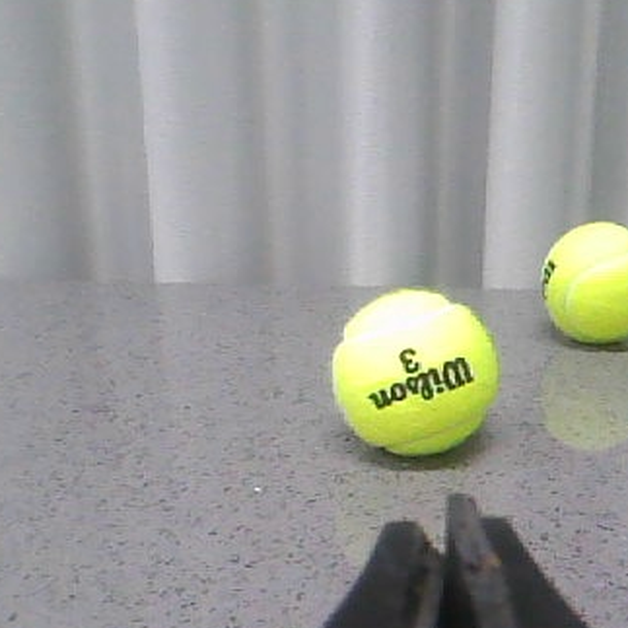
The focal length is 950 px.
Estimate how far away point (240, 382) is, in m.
0.481
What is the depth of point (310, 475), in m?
0.379
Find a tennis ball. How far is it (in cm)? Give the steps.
Location: (415, 368)
Opposite edges: (333, 372), (498, 372)
Apparent span = 498 - 333 = 165 px
Actual span ~ 6.6 cm
Depth = focal length * actual span / apparent span = 950 * 6.6 / 165 = 38.0 cm
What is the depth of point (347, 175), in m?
0.650
